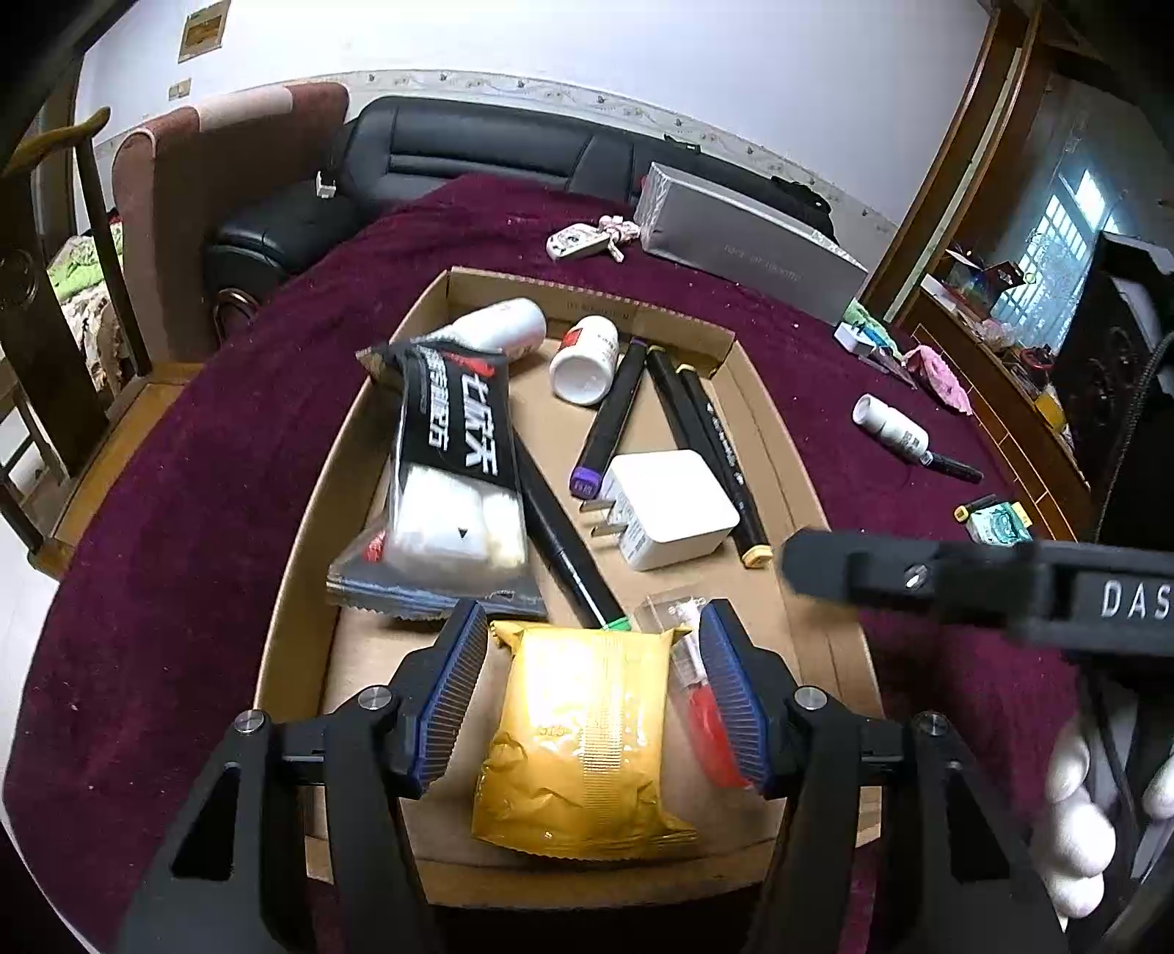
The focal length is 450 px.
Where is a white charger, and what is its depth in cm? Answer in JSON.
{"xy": [672, 507], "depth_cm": 17.6}
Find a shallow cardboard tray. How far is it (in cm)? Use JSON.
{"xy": [755, 423], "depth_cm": 25.1}
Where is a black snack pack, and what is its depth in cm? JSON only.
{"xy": [448, 456], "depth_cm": 13.5}
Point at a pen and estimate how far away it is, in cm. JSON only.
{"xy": [954, 467], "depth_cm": 35.9}
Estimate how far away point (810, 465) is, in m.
0.280
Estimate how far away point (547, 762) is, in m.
0.101
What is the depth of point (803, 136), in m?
1.146
